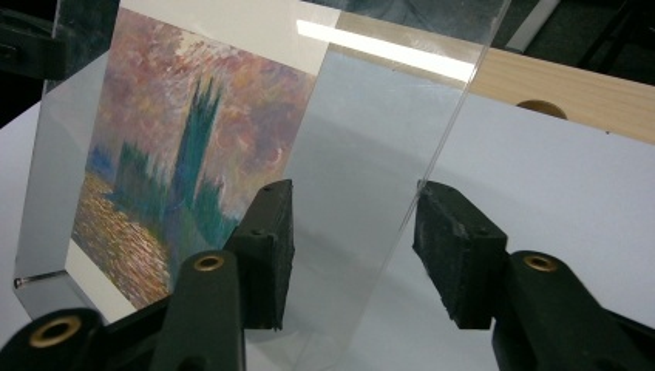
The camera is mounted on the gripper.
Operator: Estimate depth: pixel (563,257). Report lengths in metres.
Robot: 0.23 metres
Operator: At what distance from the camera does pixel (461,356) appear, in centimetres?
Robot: 21 centimetres
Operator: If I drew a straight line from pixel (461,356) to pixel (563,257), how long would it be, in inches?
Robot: 4 inches
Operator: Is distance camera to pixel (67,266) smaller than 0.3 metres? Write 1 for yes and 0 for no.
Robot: 1
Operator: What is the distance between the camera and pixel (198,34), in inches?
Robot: 7 inches
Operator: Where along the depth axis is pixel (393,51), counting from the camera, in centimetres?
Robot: 11 centimetres
